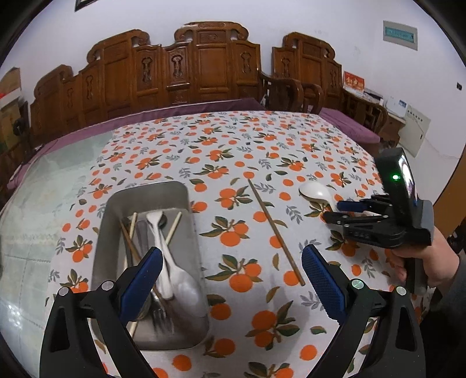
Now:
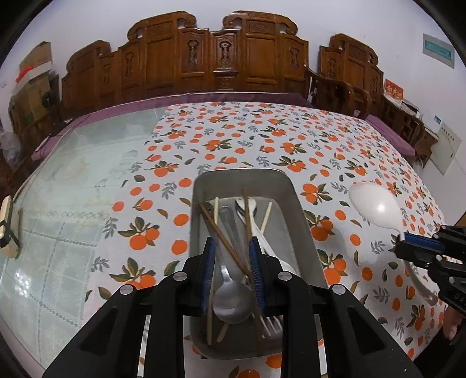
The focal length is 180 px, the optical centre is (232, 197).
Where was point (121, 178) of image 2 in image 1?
[70, 203]
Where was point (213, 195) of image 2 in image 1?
[133, 210]
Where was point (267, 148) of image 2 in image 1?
[193, 159]
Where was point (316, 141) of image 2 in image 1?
[248, 143]
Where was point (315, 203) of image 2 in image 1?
[230, 207]
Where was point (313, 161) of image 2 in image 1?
[238, 164]
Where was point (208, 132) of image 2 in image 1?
[143, 151]
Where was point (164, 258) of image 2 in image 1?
hidden
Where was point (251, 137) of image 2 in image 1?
[180, 150]
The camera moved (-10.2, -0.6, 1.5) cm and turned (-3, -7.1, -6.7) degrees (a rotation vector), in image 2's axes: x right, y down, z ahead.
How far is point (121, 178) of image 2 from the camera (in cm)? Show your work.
In image 1: (70, 203)
Lens distortion: too large to triangulate
Depth by eye ≈ 30.1 cm
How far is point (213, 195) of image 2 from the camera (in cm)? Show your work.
In image 1: (133, 210)
Lens distortion: too large to triangulate
Depth by eye ≈ 25.5 cm
